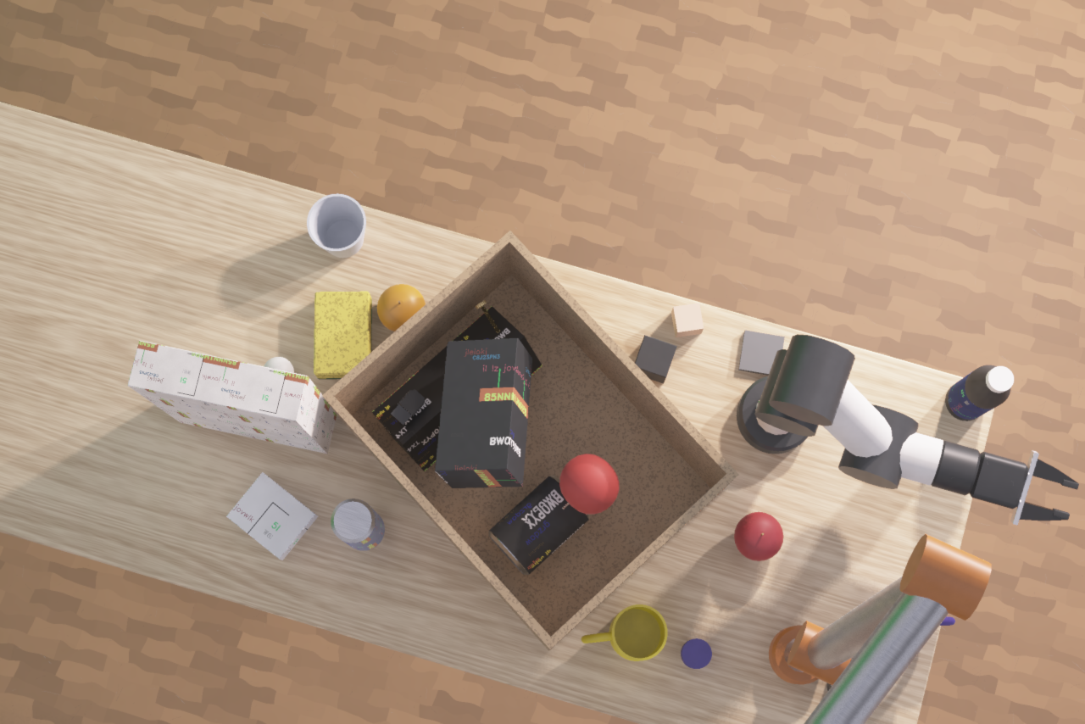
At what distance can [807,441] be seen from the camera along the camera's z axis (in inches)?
83.03

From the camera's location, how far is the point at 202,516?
208.8cm

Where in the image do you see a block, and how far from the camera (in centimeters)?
(655,358), 208.4 centimeters

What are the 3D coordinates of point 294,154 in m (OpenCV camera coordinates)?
(-0.466, -0.390, 3.095)

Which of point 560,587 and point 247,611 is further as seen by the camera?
point 247,611

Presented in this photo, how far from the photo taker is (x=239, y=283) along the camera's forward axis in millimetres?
2144

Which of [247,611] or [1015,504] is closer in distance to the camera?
[1015,504]

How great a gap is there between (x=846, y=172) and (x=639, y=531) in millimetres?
1243

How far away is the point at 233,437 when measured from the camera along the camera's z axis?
2107 mm

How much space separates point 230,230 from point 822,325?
1282 millimetres

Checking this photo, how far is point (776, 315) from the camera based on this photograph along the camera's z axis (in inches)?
119.73

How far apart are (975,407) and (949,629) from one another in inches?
40.28

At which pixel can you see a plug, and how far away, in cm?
(408, 406), 201.0 cm

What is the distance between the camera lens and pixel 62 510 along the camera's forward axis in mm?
2089

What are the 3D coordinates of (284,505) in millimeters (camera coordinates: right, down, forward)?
(-324, 180, 2063)

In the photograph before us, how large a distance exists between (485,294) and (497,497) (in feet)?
0.857

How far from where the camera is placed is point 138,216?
85.07 inches

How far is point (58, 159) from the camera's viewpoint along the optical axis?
2175mm

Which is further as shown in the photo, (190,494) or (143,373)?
(190,494)
